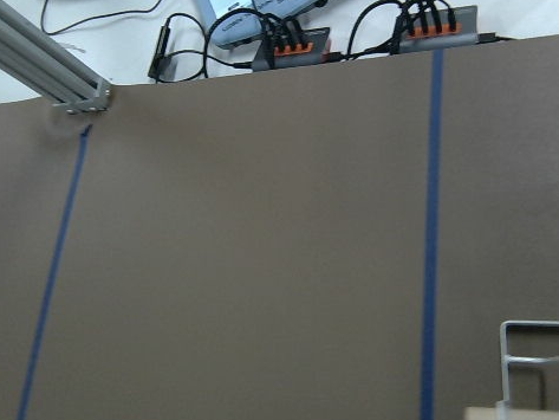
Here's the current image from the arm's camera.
Prompt: Where along the depth axis is the spot at pixel (176,405), counting from the camera? Round it.
Response: ~49 centimetres

Prompt: What's the camera's distance to the spot at pixel (200,169)? Round it.
Response: ~56 centimetres

Prompt: Tell me how far it is between the spot at pixel (18,330) and the spot at pixel (200,169). Round it.
Response: ~26 centimetres

Prompt: Depth of the spot at pixel (18,330) from the viewer? Round it.
Response: ~59 centimetres

Prompt: need distance the spot at pixel (132,58) to the spot at pixel (460,141)
Round it.
Response: ~54 centimetres

Prompt: the depth at the spot at pixel (132,58)? Round it.
Response: ~81 centimetres

Prompt: how far apart the spot at pixel (382,322) and the spot at pixel (176,405)
Round it.
Response: ~20 centimetres

Prompt: The spot at pixel (213,408) — depth? Round it.
Response: ~47 centimetres

